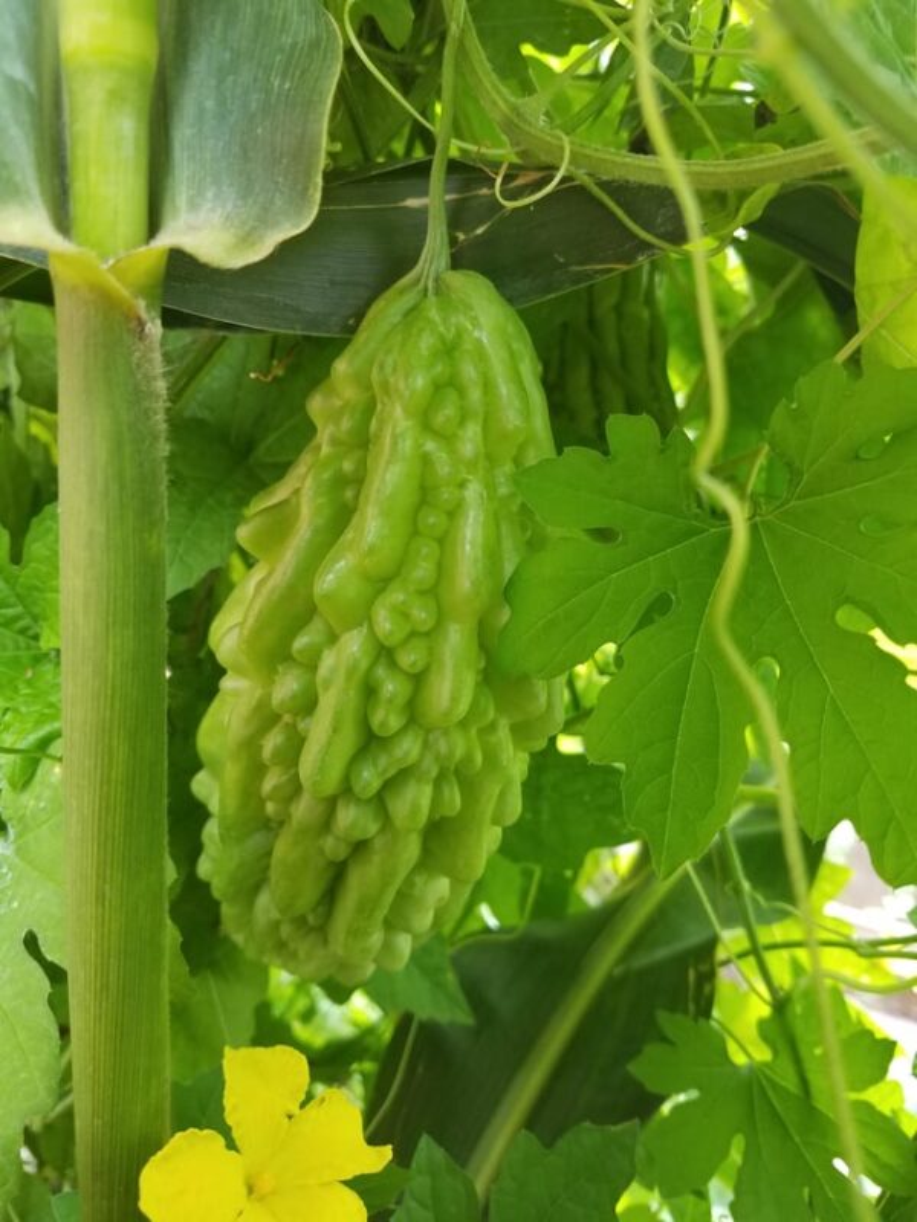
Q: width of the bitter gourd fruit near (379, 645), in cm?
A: Around 6 centimeters
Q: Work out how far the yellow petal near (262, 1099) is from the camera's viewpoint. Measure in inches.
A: Around 14 inches
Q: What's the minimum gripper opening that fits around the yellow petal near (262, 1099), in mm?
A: Around 14 millimeters
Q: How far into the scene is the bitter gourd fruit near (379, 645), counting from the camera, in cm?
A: Around 37 centimeters
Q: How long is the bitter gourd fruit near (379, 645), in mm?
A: Around 134 millimeters
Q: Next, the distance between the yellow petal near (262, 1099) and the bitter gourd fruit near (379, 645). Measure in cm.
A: Around 8 centimeters
